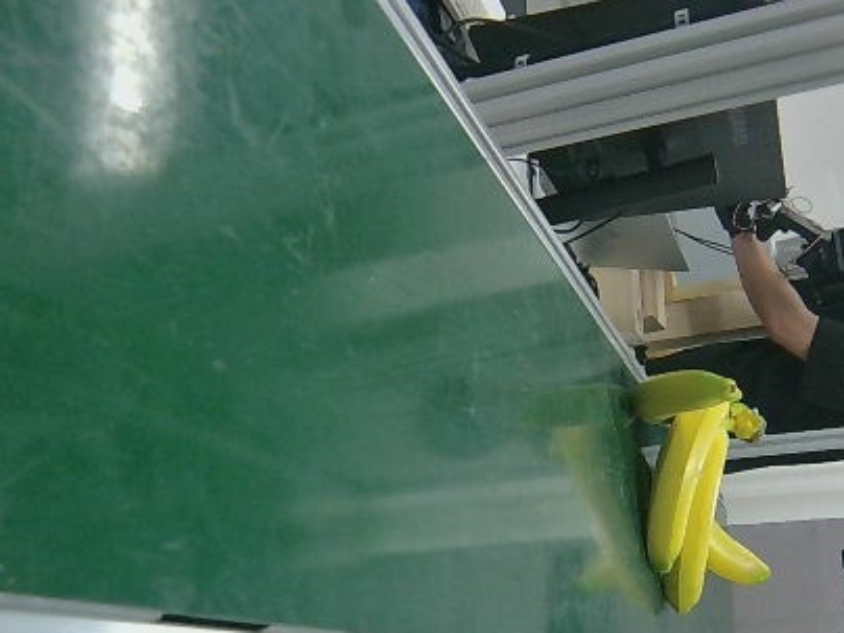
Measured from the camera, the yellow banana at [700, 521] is 89.3 centimeters away.
